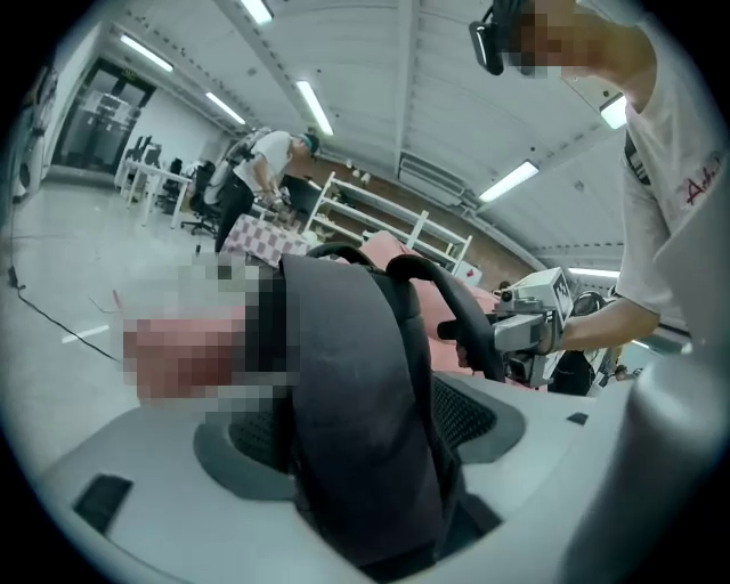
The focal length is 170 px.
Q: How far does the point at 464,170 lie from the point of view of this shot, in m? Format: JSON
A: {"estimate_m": 2.443}
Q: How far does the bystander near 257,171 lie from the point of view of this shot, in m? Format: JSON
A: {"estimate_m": 1.121}
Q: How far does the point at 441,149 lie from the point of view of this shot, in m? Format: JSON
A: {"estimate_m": 2.253}
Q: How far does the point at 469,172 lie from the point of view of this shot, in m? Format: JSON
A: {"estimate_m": 2.432}
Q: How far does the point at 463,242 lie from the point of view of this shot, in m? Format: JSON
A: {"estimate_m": 3.031}
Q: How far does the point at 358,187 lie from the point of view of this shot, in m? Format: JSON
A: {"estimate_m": 3.236}
